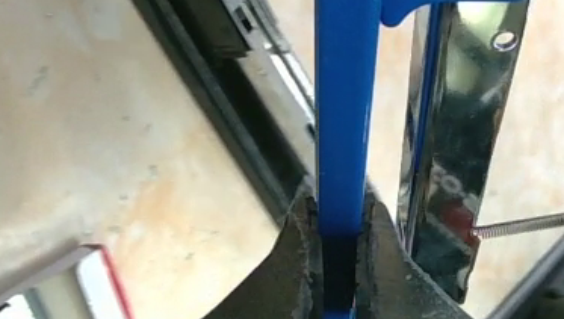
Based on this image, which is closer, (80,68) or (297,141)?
(80,68)

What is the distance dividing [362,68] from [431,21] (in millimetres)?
24

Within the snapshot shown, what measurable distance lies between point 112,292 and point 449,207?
0.131 m

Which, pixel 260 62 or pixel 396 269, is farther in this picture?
pixel 260 62

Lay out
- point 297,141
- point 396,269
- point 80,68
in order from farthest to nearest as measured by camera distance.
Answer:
point 297,141 > point 80,68 > point 396,269

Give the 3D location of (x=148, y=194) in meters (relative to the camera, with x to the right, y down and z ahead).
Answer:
(-0.048, 0.012, 0.245)

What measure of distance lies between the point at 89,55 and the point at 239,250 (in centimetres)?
10.3

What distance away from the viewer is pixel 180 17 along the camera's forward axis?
0.773ft

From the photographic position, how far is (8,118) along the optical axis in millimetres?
206

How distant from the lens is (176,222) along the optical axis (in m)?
0.255

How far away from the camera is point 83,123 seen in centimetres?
22.4

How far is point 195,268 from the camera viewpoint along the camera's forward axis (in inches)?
10.34

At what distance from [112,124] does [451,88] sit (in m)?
0.142

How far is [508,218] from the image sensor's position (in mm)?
480

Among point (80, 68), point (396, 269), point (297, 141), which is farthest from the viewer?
point (297, 141)

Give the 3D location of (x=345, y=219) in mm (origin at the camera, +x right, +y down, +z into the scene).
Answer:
(12, 11, 118)

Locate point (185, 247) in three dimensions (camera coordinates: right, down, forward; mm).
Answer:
(-37, 34, 259)

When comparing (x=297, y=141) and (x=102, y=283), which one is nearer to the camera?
(x=102, y=283)

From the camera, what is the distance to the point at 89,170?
22.7 cm

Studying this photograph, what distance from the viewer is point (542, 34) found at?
0.508 meters

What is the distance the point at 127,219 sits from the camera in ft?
0.784

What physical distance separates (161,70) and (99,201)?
0.053 meters
